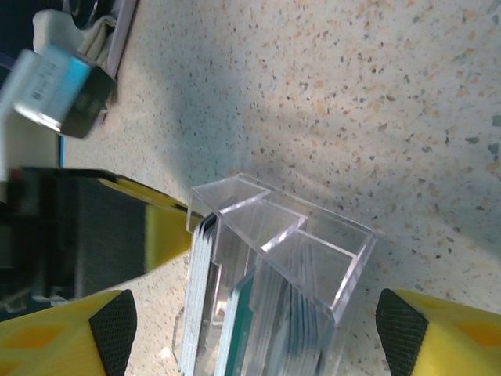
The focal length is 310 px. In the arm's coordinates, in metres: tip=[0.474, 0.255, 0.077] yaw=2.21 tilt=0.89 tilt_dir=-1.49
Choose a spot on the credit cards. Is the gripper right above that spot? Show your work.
Credit cards: at (202, 298)
Spot straight below the gripper: (357, 264)
Offset right in the picture ~ -0.046 m
Offset up in the picture ~ -0.013 m
Picture right, in the arm's axes = (cos(yaw), sin(yaw)) = (cos(2.21), sin(2.21)) = (-0.597, 0.803)
Picture up, in the arm's axes = (-sin(yaw), cos(yaw)) = (-0.803, -0.597)
Move = offset right * picture right + offset up * picture up = -0.046 * (-0.597, 0.803) + (-0.013) * (-0.803, -0.597) = (0.038, -0.029) m
New position = tip + move = (0.474, 0.255) + (0.038, -0.029) = (0.512, 0.226) m
Length of the move = sqrt(0.038**2 + (-0.029)**2) = 0.048 m
Lined up (within 0.02 m)? 0.048 >= 0.02, so no
